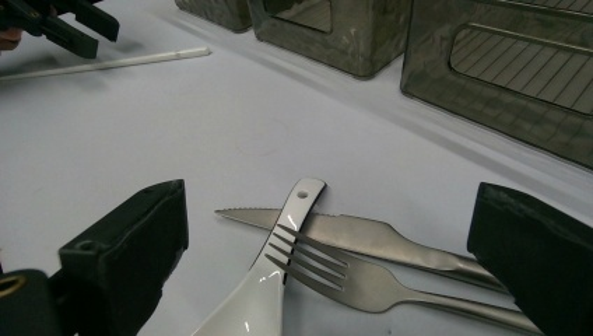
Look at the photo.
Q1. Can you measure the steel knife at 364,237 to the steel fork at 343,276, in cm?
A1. 2.3 centimetres.

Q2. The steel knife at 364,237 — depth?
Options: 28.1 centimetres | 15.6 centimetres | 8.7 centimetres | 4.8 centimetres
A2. 15.6 centimetres

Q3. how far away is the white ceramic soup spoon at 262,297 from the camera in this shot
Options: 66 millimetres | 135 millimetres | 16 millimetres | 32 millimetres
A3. 135 millimetres

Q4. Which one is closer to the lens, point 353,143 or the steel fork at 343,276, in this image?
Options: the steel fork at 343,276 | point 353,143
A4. the steel fork at 343,276

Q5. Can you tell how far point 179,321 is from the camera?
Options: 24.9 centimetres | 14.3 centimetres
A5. 14.3 centimetres

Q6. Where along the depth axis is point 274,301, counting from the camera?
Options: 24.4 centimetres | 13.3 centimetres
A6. 13.3 centimetres

